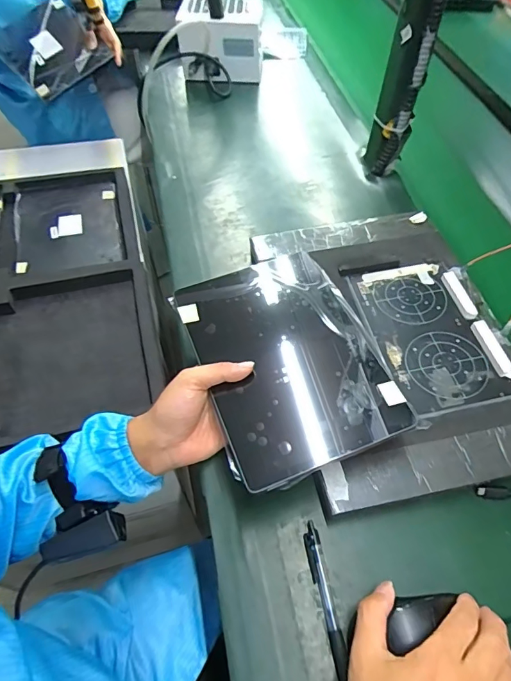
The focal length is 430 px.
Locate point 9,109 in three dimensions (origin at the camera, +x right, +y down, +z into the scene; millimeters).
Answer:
(-568, -532, 1086)

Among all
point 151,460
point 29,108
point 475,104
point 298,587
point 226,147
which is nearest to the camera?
point 298,587

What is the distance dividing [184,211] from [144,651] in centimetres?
59.1

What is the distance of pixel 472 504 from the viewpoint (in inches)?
15.88

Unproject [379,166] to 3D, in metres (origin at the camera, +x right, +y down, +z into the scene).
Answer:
(0.203, -0.279, 0.708)

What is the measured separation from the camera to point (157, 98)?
2.880 feet

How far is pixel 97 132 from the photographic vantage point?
1151 millimetres

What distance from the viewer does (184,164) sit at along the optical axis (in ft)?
2.459

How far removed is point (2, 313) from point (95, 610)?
44.4 centimetres

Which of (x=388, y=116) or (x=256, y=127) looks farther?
(x=256, y=127)

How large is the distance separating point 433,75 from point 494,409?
0.747 meters

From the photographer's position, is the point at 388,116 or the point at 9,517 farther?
the point at 388,116

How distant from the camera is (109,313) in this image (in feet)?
2.267

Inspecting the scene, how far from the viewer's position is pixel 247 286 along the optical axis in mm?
499

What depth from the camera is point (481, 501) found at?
15.88 inches

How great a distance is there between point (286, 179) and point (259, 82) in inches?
12.33

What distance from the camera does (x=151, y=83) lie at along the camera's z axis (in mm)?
897

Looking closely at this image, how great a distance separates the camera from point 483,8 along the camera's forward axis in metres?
1.229

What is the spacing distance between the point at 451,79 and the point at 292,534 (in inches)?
37.94

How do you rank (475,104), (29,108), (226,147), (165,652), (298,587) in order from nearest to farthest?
1. (298,587)
2. (165,652)
3. (226,147)
4. (475,104)
5. (29,108)

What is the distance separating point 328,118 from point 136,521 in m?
0.821

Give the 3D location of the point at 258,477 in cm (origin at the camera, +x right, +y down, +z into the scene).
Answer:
(0.3, 11.8, 36.0)

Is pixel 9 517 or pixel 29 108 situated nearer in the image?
pixel 9 517
